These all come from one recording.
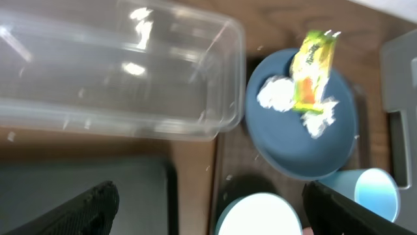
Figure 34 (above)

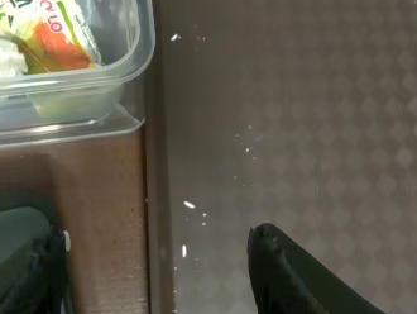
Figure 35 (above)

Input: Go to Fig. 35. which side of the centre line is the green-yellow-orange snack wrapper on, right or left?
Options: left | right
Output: left
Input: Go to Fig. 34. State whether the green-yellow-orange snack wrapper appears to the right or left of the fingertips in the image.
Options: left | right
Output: right
